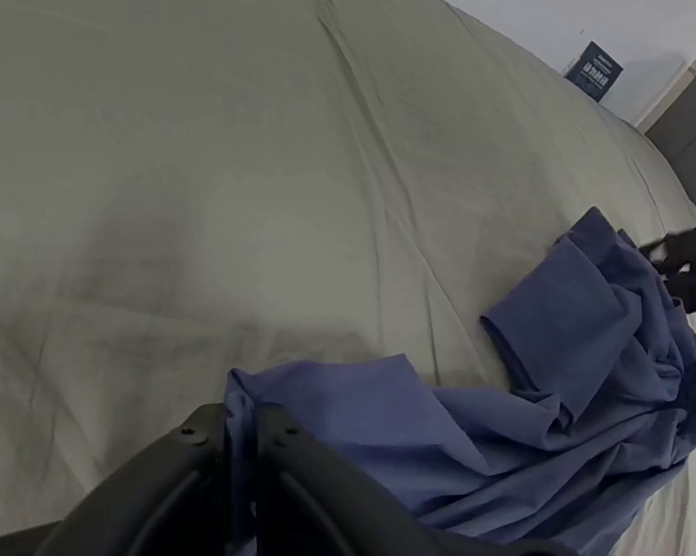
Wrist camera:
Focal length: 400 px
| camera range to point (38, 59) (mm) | 178 |
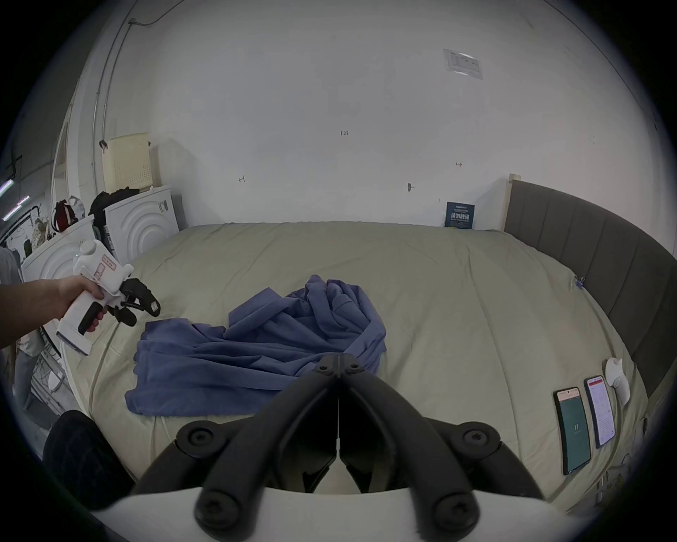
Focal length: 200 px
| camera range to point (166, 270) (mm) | 568 |
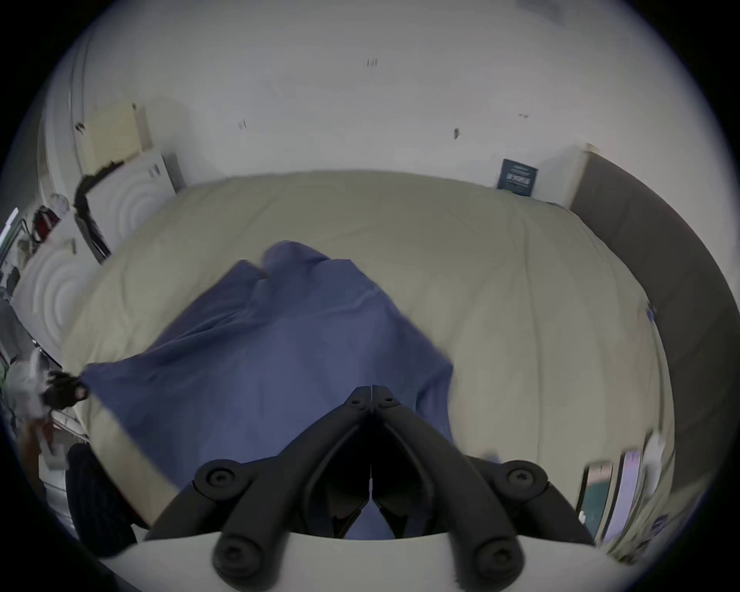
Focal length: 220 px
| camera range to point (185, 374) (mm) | 230 |
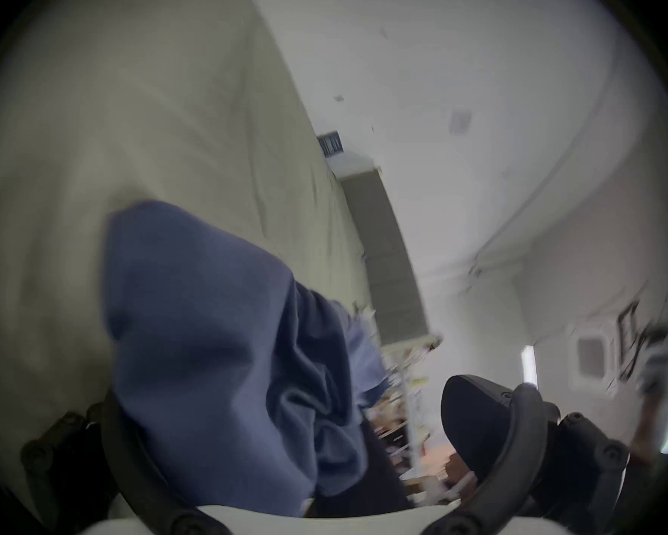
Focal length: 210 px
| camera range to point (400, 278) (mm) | 1127 |
